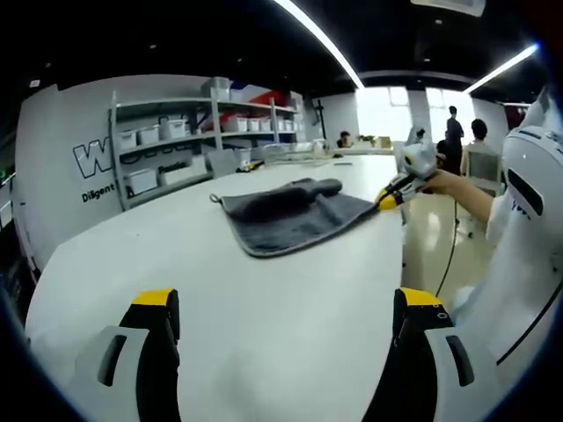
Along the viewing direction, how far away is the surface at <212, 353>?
roughly 12.2 cm
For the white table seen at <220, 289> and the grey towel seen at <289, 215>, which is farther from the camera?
the grey towel
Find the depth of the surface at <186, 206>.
roughly 63.7 cm
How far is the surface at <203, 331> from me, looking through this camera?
roughly 14.8 cm
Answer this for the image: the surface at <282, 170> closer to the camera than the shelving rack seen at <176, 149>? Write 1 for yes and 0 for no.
1
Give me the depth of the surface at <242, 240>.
roughly 32.3 cm
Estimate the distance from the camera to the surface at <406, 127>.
roughly 432.4 cm
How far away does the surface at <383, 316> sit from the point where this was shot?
roughly 14.2 cm
